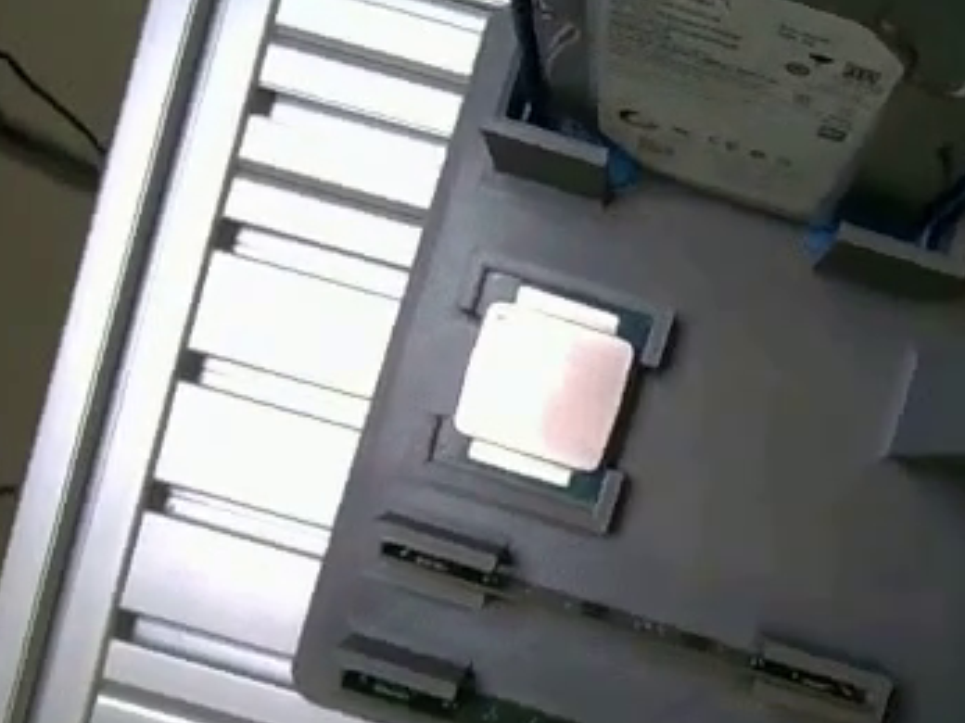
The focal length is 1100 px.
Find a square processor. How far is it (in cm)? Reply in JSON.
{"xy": [546, 379], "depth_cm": 29.6}
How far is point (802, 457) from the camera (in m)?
0.308
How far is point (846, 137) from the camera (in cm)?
23.4
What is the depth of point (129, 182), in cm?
31.8
